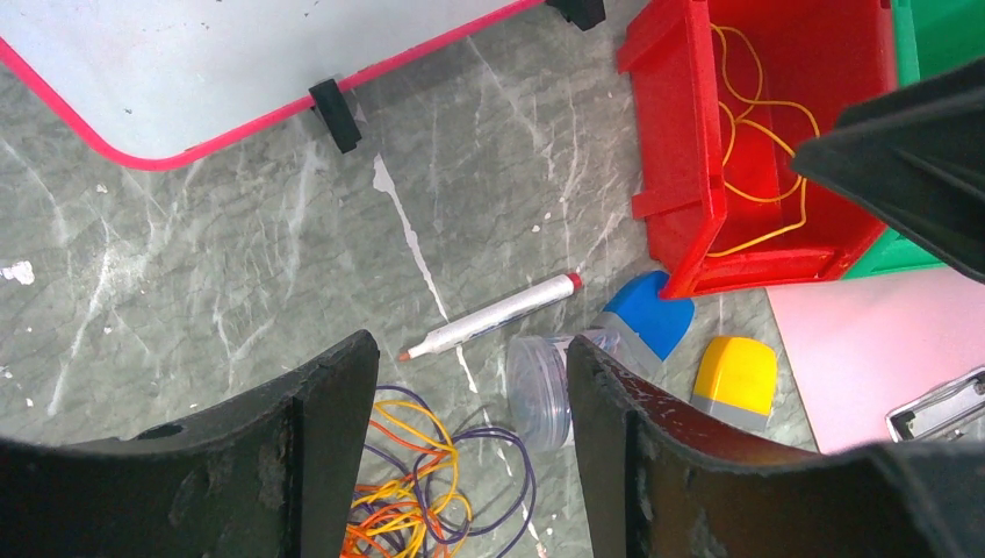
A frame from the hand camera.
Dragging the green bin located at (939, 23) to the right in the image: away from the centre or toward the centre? away from the centre
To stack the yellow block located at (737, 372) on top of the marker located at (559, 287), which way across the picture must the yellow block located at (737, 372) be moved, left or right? left
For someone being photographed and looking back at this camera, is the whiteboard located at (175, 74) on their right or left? right
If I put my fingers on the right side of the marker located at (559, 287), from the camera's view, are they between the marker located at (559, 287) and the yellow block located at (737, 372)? yes
